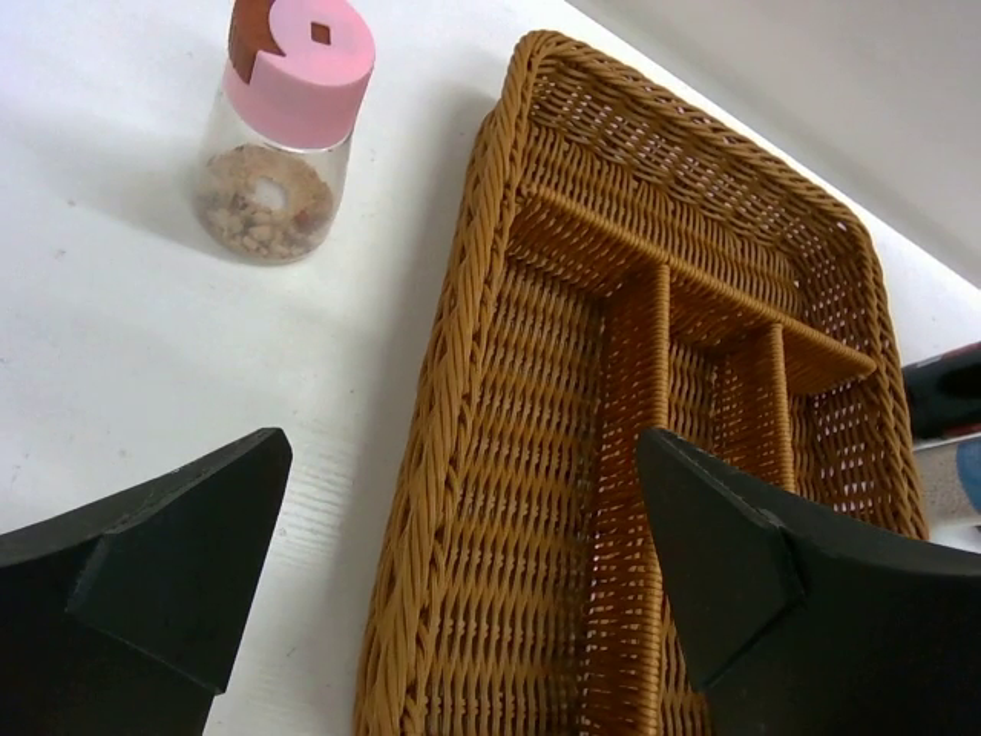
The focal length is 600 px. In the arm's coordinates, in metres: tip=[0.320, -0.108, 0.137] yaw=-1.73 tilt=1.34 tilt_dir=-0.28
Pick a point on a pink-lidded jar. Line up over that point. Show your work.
Pink-lidded jar: pixel (301, 54)
Spot straight below the gripper: (329, 526)
Error right in the image ≈ -0.052 m
Error up in the image ≈ 0.130 m
Image right, in the arm's axes = (cos(yaw), sin(yaw)) = (cos(-1.73), sin(-1.73)) = (-0.159, -0.987)
Image up, in the arm's axes = (-sin(yaw), cos(yaw)) = (0.987, -0.159)
Move = error right × image right + error up × image up = -0.052 × (-0.159, -0.987) + 0.130 × (0.987, -0.159) = (0.137, 0.031) m
Goal = tip + move = (0.320, -0.108) + (0.137, 0.031) = (0.457, -0.077) m
Length of the move = √(0.137² + 0.031²) = 0.140 m
Lined up to begin with (within 0.02 m)? 0.140 ≥ 0.02, so no
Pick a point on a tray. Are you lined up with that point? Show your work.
Tray: pixel (649, 275)
Spot straight below the gripper: (329, 526)
Error right in the image ≈ 0.140 m
Error up in the image ≈ 0.133 m
Image right, in the arm's axes = (cos(yaw), sin(yaw)) = (cos(-1.73), sin(-1.73)) = (-0.159, -0.987)
Image up, in the arm's axes = (-sin(yaw), cos(yaw)) = (0.987, -0.159)
Move = error right × image right + error up × image up = 0.140 × (-0.159, -0.987) + 0.133 × (0.987, -0.159) = (0.109, -0.159) m
Goal = tip + move = (0.320, -0.108) + (0.109, -0.159) = (0.429, -0.267) m
Length of the move = √(0.109² + (-0.159)²) = 0.193 m
Lined up (within 0.02 m)? 0.193 ≥ 0.02, so no
